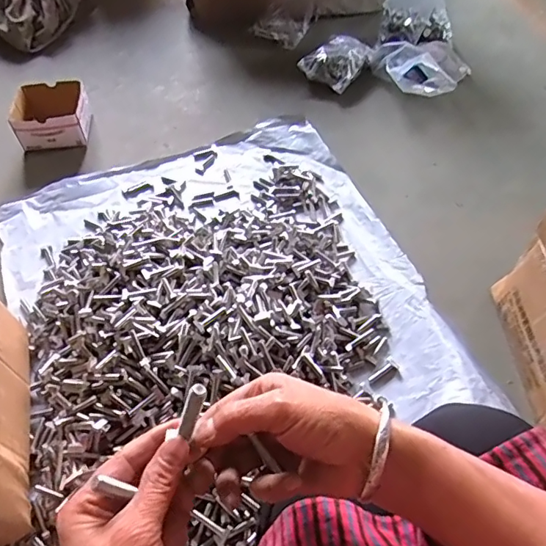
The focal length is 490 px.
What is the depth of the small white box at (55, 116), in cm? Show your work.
Edges: (8, 116), (92, 115)
Physical size ≈ 19.1 cm
Size in the image = √((92 - 8)² + (116 - 115)²) = 84 px
Distance = focal length × physical size / size in the image = 490 × 19.1 / 84 = 111.4 cm
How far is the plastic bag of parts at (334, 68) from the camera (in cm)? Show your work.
Edges: (355, 38), (315, 82)
Physical size ≈ 14.8 cm
Size in the image = √((355 - 315)² + (82 - 38)²) = 59 px
Distance = focal length × physical size / size in the image = 490 × 14.8 / 59 = 122.9 cm
